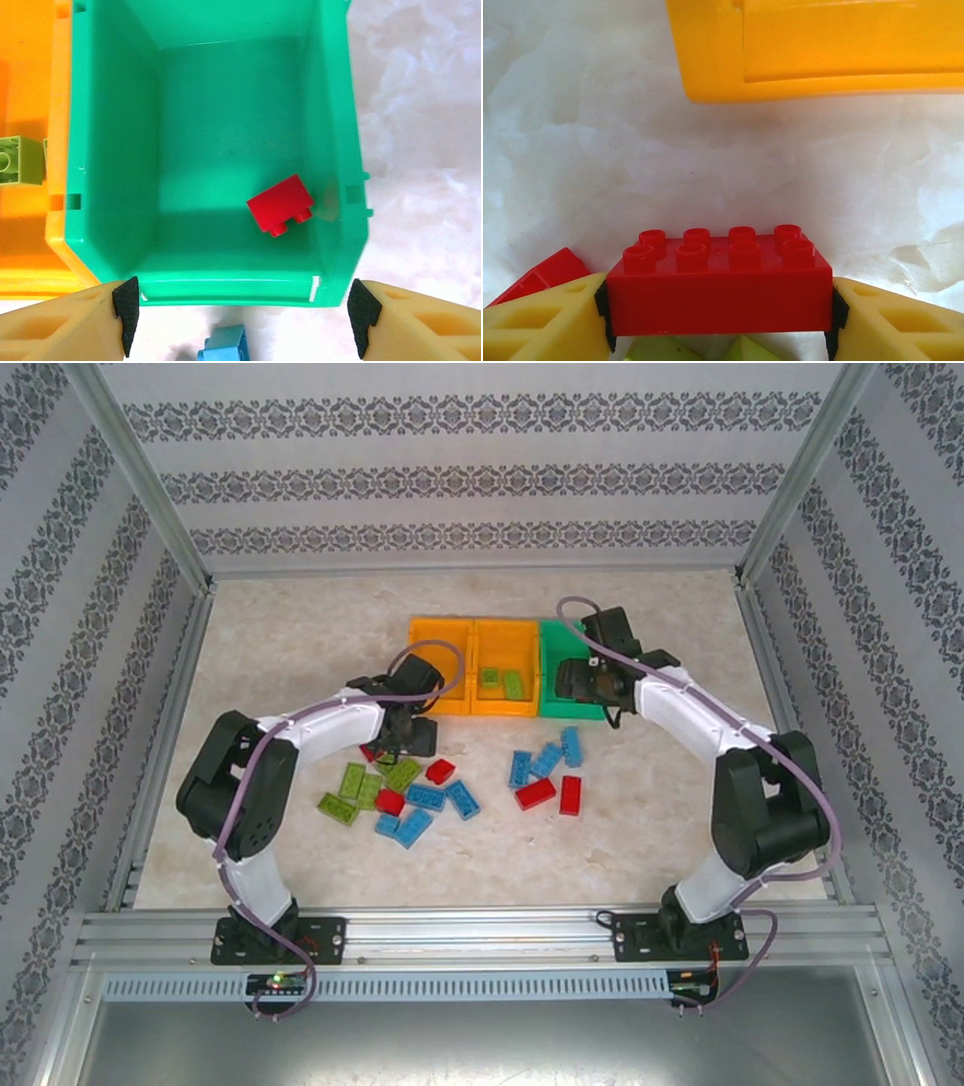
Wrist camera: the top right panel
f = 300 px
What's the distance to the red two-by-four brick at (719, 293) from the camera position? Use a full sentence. The scene depth at the red two-by-four brick at (719, 293) is 8.2cm.
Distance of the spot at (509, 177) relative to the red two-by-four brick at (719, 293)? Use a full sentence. From the red two-by-four brick at (719, 293) to the spot at (509, 177) it is 9.2cm.
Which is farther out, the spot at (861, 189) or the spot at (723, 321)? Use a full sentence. Of the spot at (861, 189) and the spot at (723, 321), the one farther from the camera is the spot at (861, 189).
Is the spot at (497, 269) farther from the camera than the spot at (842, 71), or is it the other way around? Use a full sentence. Of the spot at (497, 269) and the spot at (842, 71), the camera is farther from the spot at (497, 269).
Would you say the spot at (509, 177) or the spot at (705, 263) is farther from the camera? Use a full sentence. Measured from the camera, the farther of the spot at (509, 177) and the spot at (705, 263) is the spot at (509, 177).
